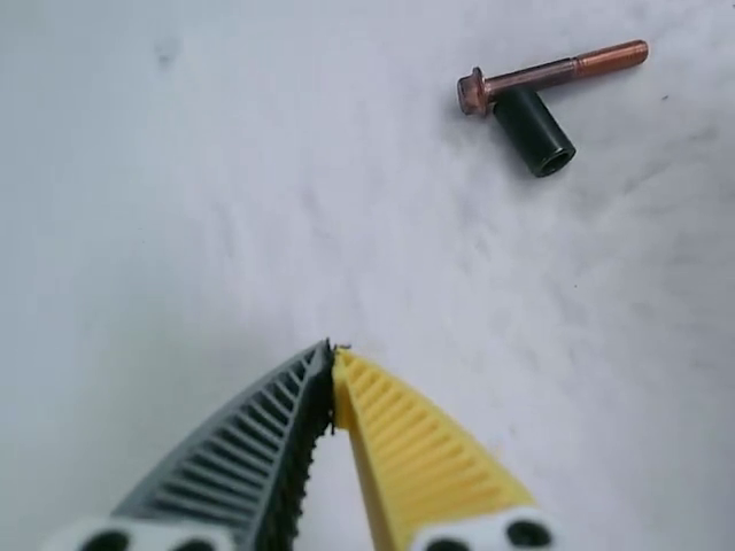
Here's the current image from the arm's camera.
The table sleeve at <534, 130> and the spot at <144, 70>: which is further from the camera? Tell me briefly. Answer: My answer is the spot at <144, 70>.
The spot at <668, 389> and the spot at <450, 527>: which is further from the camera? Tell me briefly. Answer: My answer is the spot at <668, 389>.
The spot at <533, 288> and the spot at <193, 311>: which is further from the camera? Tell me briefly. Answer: My answer is the spot at <193, 311>.
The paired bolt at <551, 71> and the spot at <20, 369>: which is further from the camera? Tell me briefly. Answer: My answer is the spot at <20, 369>.
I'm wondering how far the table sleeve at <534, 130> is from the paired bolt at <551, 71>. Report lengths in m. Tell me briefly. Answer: It's about 0.029 m.
